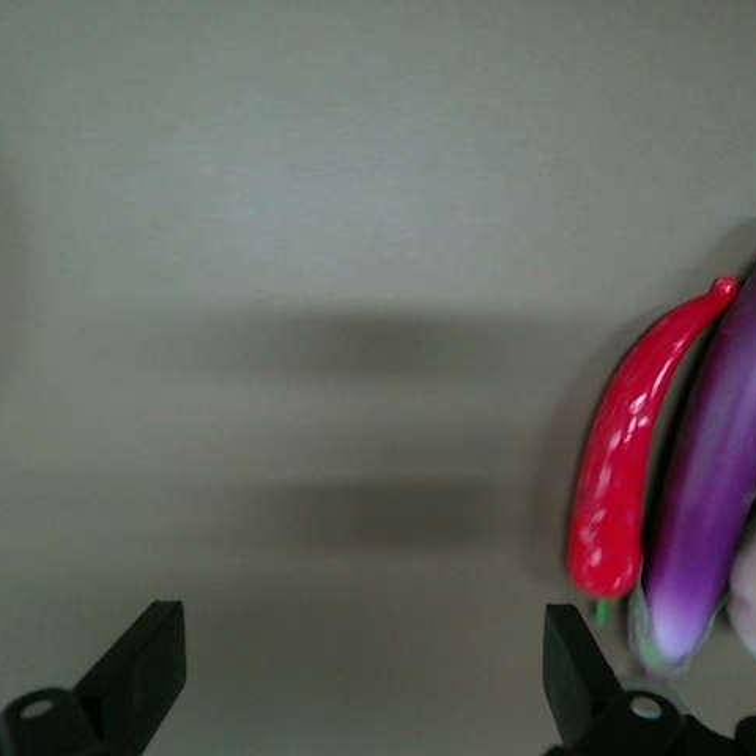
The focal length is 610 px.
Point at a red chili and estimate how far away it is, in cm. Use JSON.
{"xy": [605, 542], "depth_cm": 28.0}
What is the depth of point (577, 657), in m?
0.122
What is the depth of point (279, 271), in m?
0.269
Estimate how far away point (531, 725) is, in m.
0.321
